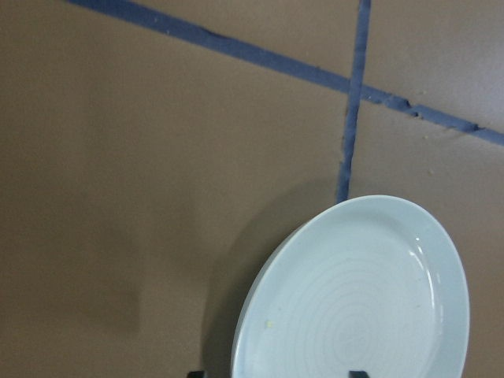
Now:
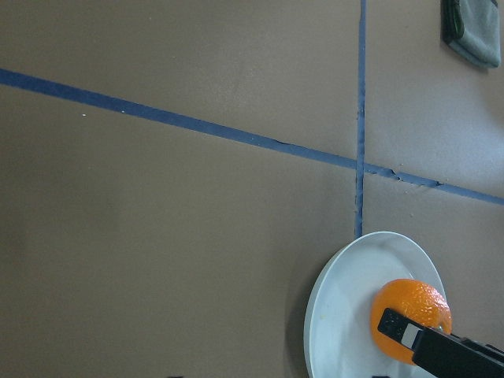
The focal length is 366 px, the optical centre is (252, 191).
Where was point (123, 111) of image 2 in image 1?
out of view
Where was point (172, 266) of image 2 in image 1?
out of view
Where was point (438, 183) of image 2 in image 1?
[476, 127]
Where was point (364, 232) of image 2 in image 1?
[350, 196]
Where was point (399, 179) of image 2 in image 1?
[417, 115]
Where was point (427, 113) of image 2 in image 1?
[472, 17]
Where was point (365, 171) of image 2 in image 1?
[363, 98]
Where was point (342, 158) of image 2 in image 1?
[326, 74]
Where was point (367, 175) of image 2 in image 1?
[365, 104]
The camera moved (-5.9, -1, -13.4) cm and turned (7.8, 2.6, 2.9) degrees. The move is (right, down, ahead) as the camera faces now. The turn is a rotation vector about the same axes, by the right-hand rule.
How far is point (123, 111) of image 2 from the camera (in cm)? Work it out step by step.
Match in image 1: out of view, so can't triangulate
Depth by eye ≈ 26.5 cm
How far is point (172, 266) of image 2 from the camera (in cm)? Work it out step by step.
Match in image 1: out of view, so can't triangulate
Depth by eye ≈ 27.1 cm
